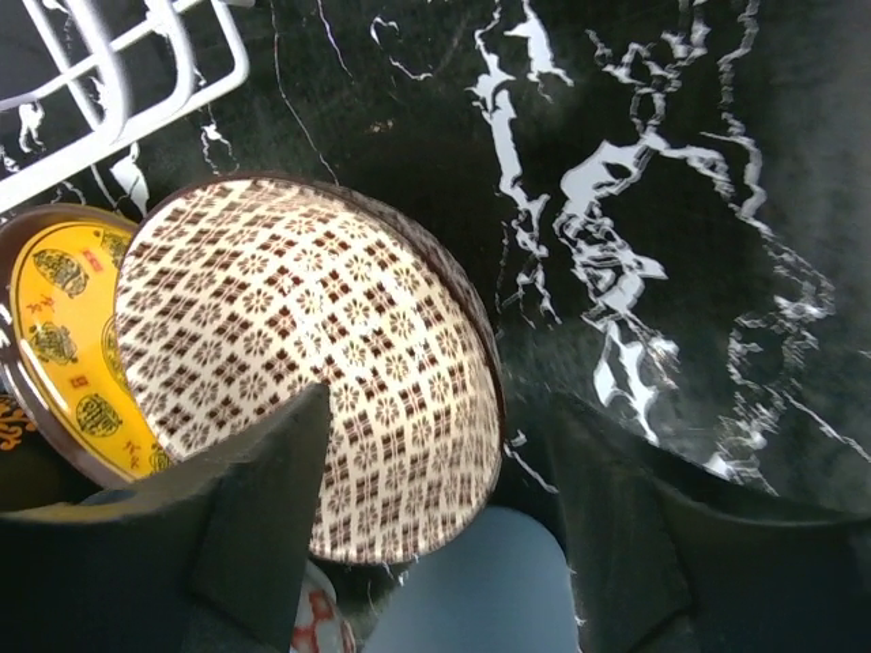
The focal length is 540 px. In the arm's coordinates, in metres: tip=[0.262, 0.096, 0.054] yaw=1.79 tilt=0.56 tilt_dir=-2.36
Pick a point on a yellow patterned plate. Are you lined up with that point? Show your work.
Yellow patterned plate: pixel (61, 367)
Going straight down, the gripper lands at: (458, 366)
Gap right in the picture ≈ -0.202 m
Gap up in the picture ≈ -0.037 m
Picture right, in the arm's axes = (cos(yaw), sin(yaw)) = (cos(1.79), sin(1.79)) = (-0.217, 0.976)
Picture up, in the arm's axes = (-sin(yaw), cos(yaw)) = (-0.976, -0.217)
Move = gap right × picture right + gap up × picture up = -0.202 × (-0.217, 0.976) + (-0.037) × (-0.976, -0.217) = (0.080, -0.189) m
New position = tip + move = (0.262, 0.096) + (0.080, -0.189) = (0.342, -0.093) m
Length of the move = √(0.080² + (-0.189)²) = 0.205 m
Lined up (within 0.02 m)? 0.205 ≥ 0.02, so no
